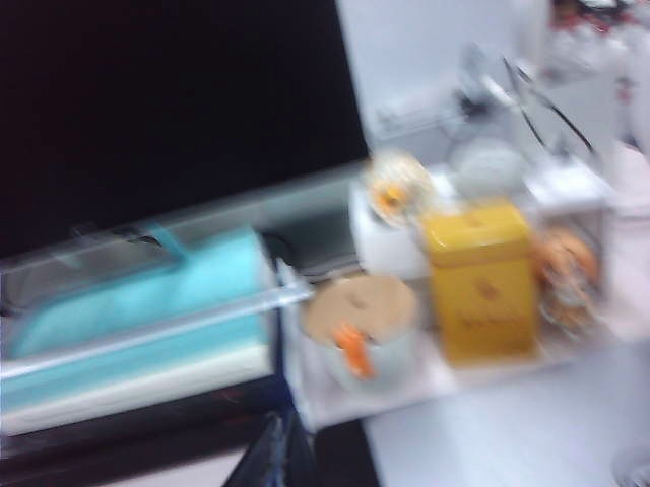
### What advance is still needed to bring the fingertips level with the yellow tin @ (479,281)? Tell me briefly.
10.0 inches more.

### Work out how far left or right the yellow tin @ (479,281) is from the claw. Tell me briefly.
5.1 inches right.

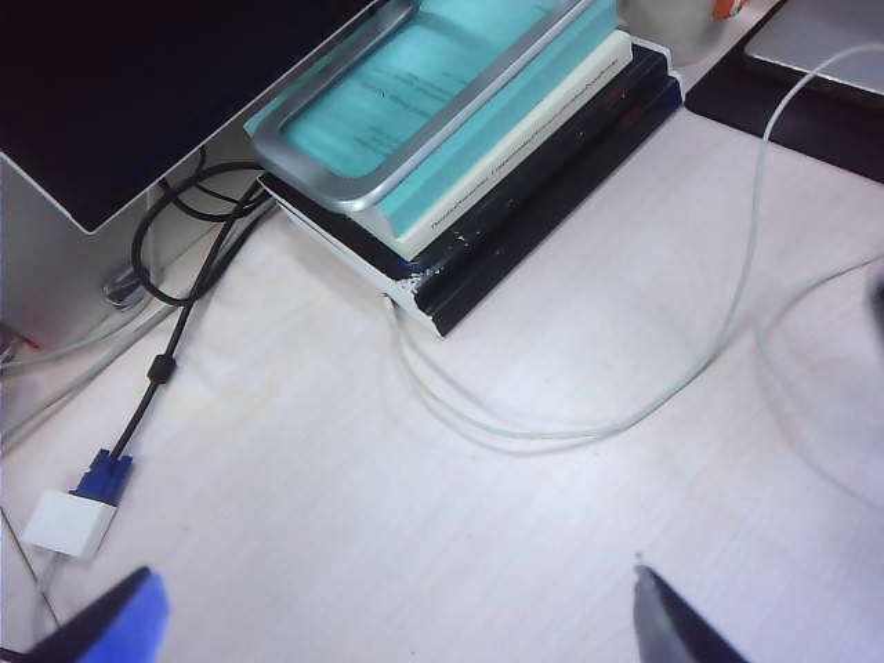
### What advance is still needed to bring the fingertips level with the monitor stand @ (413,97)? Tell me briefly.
17.2 inches more.

